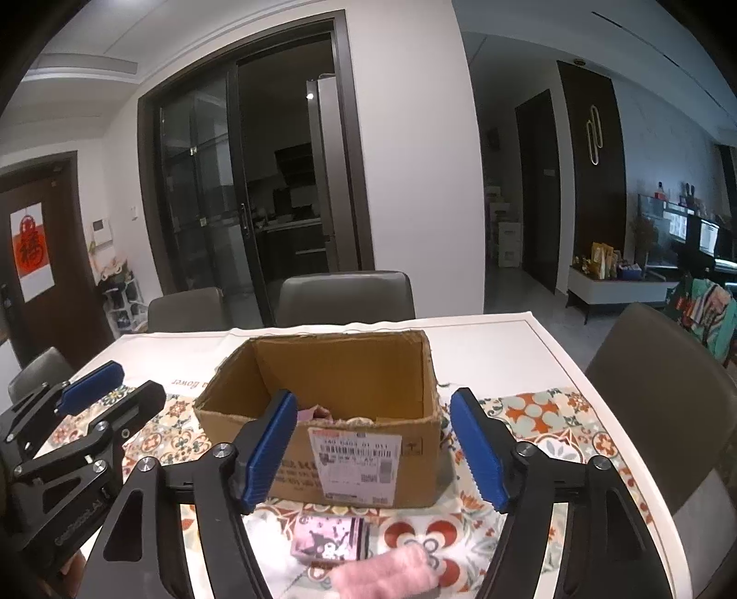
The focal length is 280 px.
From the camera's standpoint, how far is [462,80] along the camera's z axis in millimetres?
993

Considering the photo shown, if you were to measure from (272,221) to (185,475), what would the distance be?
3889mm

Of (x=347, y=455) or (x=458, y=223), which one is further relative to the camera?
(x=458, y=223)

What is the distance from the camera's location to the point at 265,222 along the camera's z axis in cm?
349.4

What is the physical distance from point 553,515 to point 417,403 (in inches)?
9.25

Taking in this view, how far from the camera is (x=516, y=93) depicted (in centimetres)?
216.4

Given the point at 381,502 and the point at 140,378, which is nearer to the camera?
the point at 381,502

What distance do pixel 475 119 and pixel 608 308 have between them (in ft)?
6.18

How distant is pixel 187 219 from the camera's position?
60.83 inches

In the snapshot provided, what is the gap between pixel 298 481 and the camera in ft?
0.81

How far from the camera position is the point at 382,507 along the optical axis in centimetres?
26.3

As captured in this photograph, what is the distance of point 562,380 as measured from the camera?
0.41 m

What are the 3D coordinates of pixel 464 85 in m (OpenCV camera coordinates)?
(0.456, -1.149, 1.006)

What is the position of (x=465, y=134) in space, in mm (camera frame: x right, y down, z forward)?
(456, -896, 1127)

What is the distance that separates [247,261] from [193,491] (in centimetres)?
178.1

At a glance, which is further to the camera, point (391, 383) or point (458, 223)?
point (458, 223)

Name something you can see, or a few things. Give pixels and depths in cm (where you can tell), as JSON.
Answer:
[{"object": "rolled pink fluffy cloth", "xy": [387, 575]}, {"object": "pink printed pouch", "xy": [330, 537], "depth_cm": 21.4}, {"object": "open cardboard box", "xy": [359, 442], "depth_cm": 20.7}]

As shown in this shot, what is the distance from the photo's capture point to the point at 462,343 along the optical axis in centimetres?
56.7
